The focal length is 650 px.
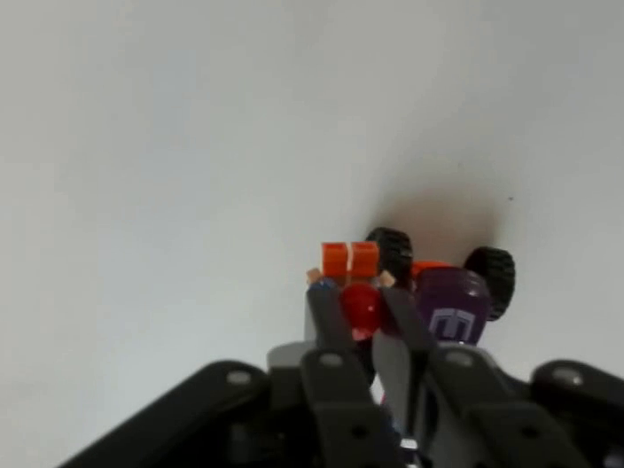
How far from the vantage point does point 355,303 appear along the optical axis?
0.170 meters

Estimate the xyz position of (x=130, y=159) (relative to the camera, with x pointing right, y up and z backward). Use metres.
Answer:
(-0.067, 0.027, -0.235)

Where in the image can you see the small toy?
[359,312]

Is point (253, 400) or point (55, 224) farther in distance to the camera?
point (55, 224)

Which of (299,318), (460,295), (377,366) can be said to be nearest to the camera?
(377,366)

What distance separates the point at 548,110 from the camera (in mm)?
241

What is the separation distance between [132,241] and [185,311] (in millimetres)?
37

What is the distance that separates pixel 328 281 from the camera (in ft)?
0.598

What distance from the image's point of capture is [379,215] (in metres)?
0.251

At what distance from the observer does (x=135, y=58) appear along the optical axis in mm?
221

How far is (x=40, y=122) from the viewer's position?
22.7 cm

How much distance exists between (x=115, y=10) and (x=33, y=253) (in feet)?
0.324

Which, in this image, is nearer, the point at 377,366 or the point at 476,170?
the point at 377,366

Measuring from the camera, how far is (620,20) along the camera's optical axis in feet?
0.759

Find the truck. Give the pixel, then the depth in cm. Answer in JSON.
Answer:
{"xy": [453, 298], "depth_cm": 21.9}

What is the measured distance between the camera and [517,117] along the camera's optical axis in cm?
24.1

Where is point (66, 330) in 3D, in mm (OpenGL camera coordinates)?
(-102, -40, -260)

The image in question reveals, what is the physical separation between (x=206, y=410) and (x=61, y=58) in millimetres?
160

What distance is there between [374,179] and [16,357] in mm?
166
